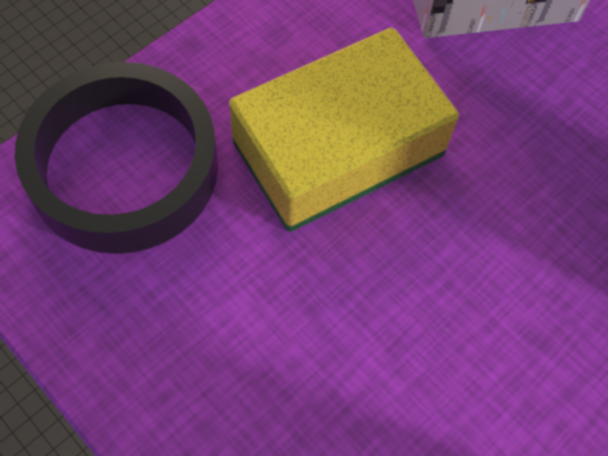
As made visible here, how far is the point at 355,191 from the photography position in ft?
1.31

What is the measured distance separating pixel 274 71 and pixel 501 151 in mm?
127

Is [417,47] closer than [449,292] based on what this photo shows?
No

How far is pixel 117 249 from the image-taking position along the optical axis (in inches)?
15.26

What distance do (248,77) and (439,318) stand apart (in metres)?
0.16

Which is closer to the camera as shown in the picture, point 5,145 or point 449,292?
point 449,292

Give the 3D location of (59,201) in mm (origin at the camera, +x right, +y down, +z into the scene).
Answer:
(-112, -12, 376)

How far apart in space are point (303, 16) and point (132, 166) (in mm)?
130

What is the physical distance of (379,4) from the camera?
463mm

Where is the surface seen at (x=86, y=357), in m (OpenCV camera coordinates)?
(-0.098, 0.058, 0.370)

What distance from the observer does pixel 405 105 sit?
0.39m

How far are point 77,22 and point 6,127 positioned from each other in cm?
24.6

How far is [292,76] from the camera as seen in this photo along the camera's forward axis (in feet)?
1.29

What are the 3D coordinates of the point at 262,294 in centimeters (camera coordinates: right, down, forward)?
(-1.9, 3.1, 38.6)

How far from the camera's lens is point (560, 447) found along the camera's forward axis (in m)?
0.36

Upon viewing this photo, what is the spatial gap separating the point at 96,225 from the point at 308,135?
10.5cm

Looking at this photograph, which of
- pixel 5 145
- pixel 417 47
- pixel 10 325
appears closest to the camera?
pixel 10 325

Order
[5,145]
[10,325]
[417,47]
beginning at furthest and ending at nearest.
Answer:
1. [417,47]
2. [5,145]
3. [10,325]

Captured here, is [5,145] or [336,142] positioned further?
[5,145]

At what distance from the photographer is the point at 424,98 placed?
1.280ft

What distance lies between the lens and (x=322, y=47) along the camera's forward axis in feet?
1.47

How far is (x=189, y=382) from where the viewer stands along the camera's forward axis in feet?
1.20

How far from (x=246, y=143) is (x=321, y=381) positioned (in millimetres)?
117
